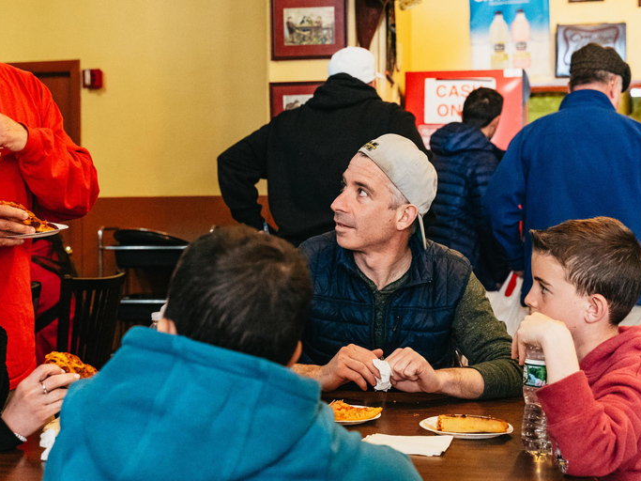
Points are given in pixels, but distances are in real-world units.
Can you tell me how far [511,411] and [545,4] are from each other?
5.71 m

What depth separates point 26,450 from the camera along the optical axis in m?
1.44

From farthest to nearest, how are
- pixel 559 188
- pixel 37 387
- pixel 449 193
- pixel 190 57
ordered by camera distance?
1. pixel 190 57
2. pixel 449 193
3. pixel 559 188
4. pixel 37 387

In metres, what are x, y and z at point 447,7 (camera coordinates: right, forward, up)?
(1.17, 6.79, 2.15)

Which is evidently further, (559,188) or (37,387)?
(559,188)

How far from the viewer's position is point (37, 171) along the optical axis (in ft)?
7.07

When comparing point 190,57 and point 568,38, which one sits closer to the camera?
point 190,57

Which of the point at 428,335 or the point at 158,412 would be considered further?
the point at 428,335

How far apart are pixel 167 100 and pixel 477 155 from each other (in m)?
2.55

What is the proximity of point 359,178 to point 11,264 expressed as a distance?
105 cm

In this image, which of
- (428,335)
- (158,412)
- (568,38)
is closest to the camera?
(158,412)

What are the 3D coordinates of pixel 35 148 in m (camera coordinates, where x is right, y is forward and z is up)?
(-0.81, 2.10, 0.26)

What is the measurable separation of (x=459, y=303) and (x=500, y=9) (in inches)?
206

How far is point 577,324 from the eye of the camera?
1.64 metres

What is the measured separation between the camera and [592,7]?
21.8 ft

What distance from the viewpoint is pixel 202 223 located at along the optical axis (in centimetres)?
537

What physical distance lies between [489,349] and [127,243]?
139 inches

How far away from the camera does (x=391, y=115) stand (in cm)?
307

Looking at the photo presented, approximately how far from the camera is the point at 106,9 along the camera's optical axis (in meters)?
5.44

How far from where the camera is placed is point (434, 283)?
212cm

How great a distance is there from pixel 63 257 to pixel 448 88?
3.12 meters

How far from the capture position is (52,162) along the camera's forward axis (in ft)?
7.13

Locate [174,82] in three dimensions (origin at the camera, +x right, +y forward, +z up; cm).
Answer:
(-107, 538, 116)
